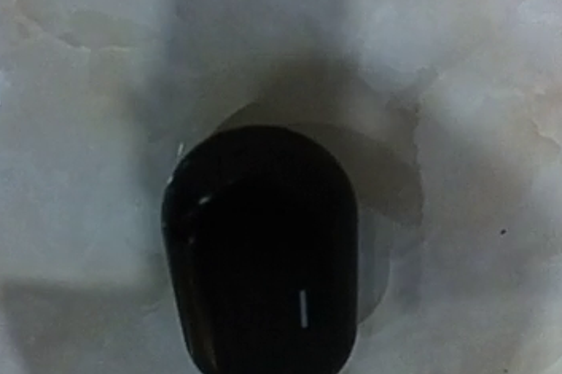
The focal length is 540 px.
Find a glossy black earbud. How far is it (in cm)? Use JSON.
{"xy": [261, 215], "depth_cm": 10.0}
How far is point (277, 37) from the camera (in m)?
0.108
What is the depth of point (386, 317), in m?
0.140
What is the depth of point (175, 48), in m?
0.108
